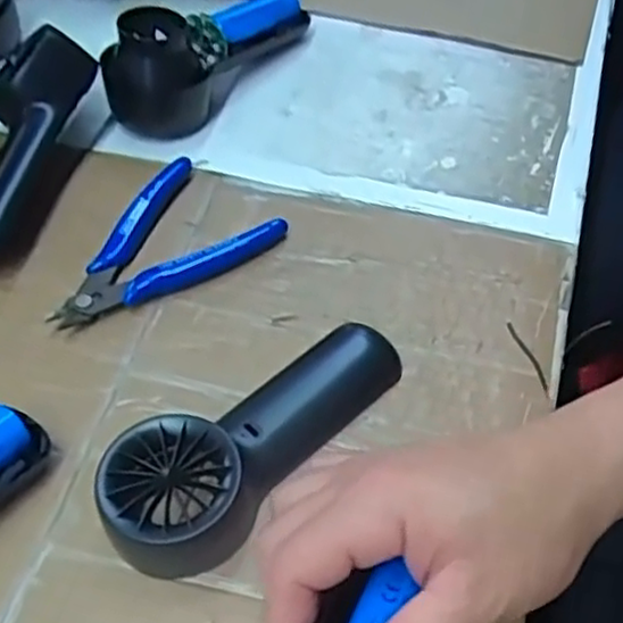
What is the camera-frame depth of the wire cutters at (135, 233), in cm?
39.4
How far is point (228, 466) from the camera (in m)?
0.319
